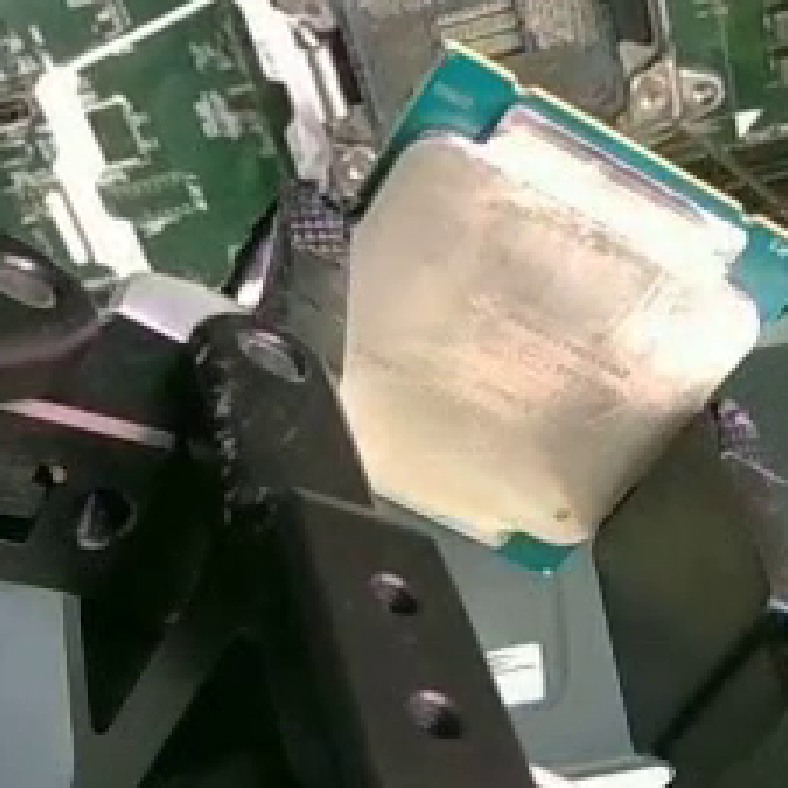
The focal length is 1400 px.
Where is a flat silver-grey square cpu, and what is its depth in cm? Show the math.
Position in the image: (555, 320)
Edge pixels: (348, 227), (686, 419)
Size in the image = √((686 − 348)² + (419 − 227)²) = 389 px
Real size ≈ 4.2 cm
Depth = focal length × real size / size in the image = 1400 × 4.2 / 389 = 15.1 cm
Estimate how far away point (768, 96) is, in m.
0.32
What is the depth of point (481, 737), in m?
0.08
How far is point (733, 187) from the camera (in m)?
0.33
